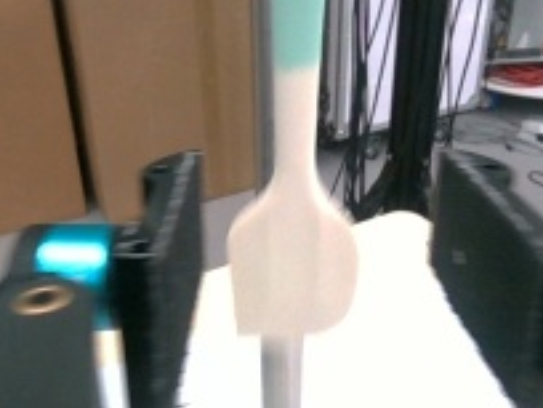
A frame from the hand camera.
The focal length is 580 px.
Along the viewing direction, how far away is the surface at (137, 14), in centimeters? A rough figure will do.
166 centimeters
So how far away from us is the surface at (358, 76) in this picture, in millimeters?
1223 millimeters
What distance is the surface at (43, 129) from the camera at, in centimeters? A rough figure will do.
177 centimeters
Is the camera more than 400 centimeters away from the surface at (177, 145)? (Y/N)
N
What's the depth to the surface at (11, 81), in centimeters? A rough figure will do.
166 centimeters
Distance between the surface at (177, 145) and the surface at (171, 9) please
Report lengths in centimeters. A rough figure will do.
44 centimeters
